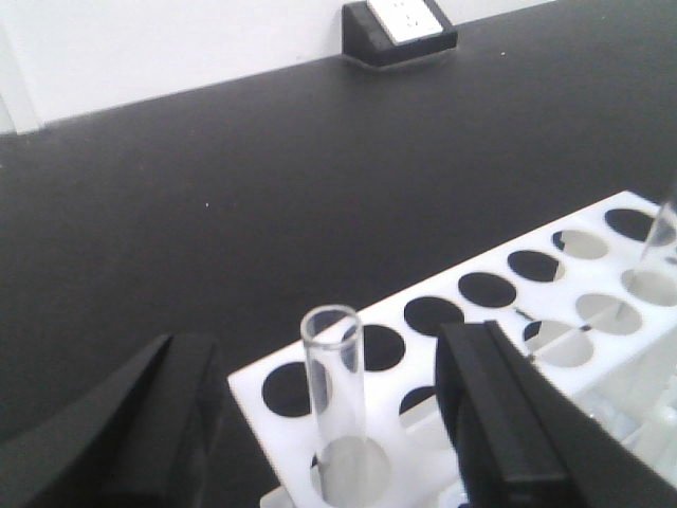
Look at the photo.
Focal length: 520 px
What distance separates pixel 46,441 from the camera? 7.4 cm
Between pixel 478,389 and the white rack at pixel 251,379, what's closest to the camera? pixel 478,389
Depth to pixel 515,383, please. 8.9 cm
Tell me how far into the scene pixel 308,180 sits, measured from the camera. 48.1 cm
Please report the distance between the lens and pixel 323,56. 76.8 cm
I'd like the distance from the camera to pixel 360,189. 46.3 cm
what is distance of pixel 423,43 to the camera 73.9 cm
